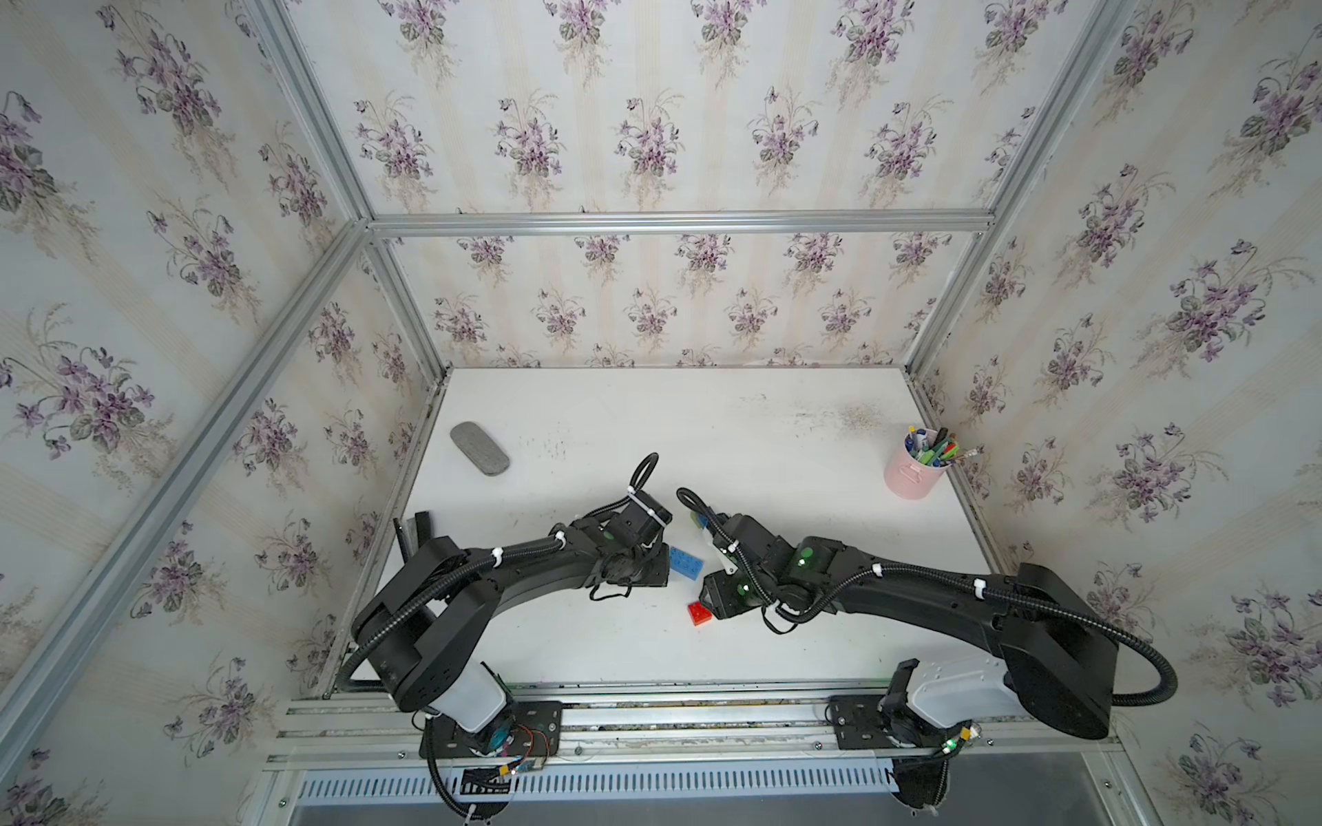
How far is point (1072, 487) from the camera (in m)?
0.829
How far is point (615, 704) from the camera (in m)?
0.769
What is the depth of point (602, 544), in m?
0.639
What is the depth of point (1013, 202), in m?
0.919
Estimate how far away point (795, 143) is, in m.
0.892
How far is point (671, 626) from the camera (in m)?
0.839
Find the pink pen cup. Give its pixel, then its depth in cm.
(907, 476), 94.5 cm
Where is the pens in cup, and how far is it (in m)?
(923, 445), 0.963 m
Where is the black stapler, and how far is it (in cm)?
(414, 533), 91.4 cm
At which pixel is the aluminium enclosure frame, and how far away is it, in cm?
(126, 566), 50.4 cm
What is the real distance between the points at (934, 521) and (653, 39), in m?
0.974
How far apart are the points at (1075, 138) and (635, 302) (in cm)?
81.7
